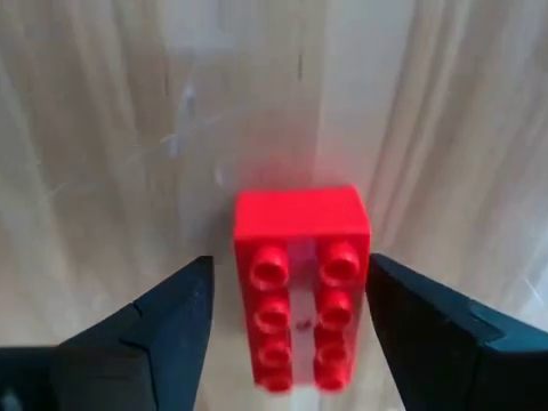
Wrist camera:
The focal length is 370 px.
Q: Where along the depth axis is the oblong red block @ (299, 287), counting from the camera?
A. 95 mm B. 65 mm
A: A.
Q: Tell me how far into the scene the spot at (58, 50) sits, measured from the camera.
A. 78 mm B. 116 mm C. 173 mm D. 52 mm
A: A.
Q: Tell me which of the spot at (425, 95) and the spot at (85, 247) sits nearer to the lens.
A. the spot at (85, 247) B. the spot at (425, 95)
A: B.
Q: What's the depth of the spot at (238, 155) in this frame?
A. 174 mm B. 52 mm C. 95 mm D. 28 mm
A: C.
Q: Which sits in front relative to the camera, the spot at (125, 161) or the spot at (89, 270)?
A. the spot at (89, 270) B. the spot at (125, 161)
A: B.
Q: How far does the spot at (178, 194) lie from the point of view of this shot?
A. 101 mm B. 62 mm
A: A.
